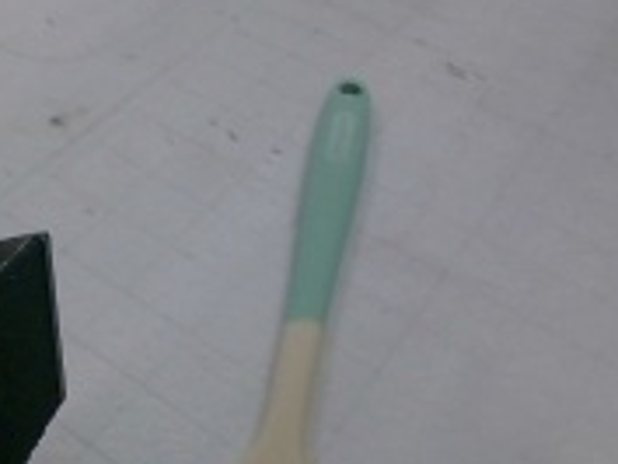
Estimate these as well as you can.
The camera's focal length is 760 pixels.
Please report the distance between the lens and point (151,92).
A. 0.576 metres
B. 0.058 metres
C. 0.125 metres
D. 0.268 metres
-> D. 0.268 metres
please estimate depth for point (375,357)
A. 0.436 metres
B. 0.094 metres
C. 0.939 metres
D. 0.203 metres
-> D. 0.203 metres
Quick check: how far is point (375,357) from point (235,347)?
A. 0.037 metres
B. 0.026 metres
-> A. 0.037 metres
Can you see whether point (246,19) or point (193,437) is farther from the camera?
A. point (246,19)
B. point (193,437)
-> A. point (246,19)
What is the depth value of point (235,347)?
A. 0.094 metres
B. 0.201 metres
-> B. 0.201 metres
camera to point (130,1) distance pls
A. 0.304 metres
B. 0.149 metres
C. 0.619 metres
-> A. 0.304 metres
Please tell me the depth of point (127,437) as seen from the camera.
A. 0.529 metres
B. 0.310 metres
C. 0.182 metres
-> C. 0.182 metres
